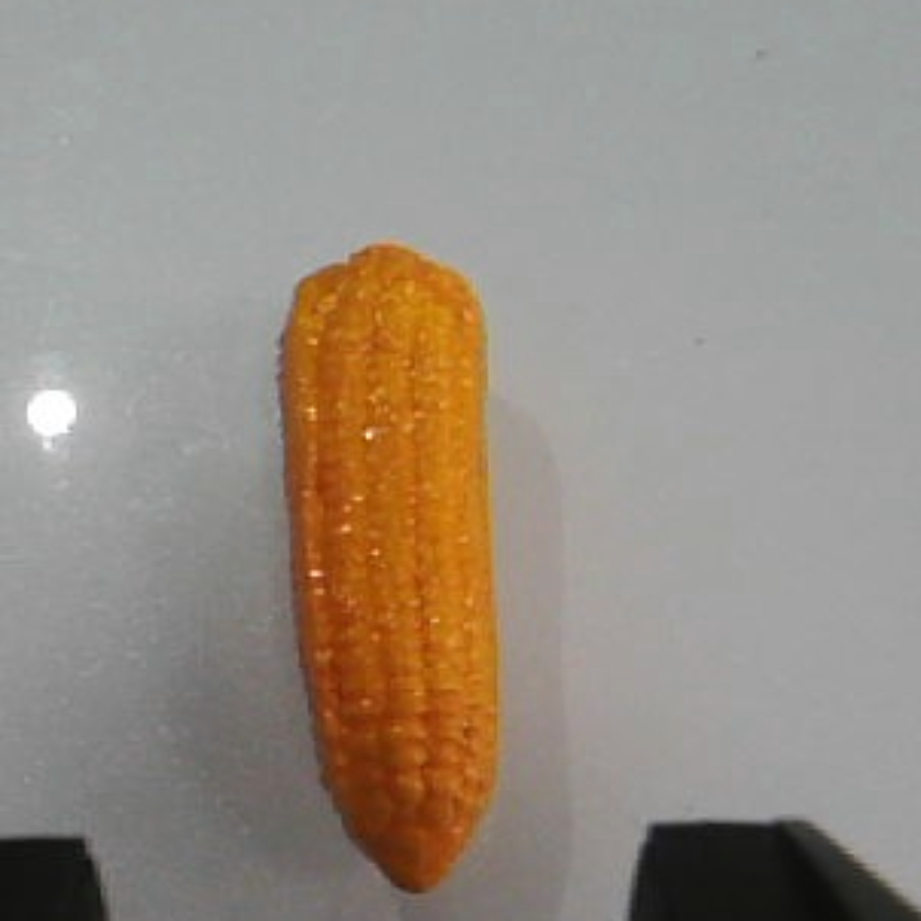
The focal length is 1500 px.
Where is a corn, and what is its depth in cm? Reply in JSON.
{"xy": [385, 327], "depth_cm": 31.6}
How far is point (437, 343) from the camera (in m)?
0.32
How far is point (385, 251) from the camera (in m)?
0.33
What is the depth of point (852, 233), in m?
0.36
